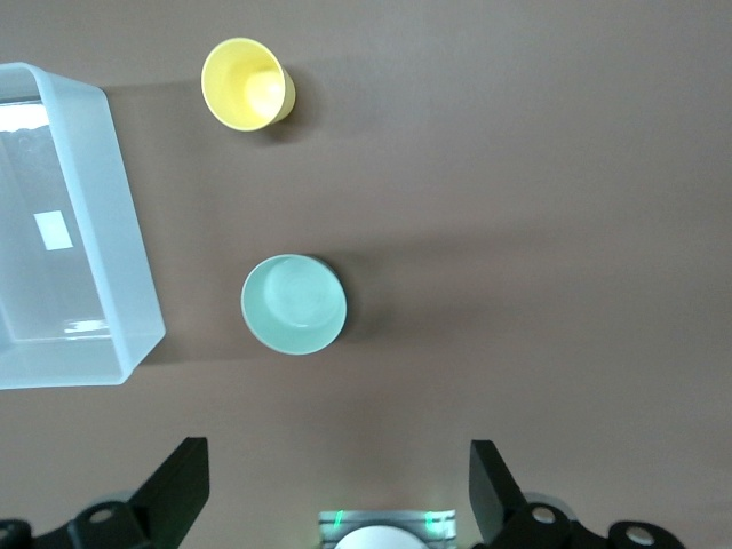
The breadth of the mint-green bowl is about 12.4 cm.
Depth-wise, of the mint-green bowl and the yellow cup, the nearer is the yellow cup.
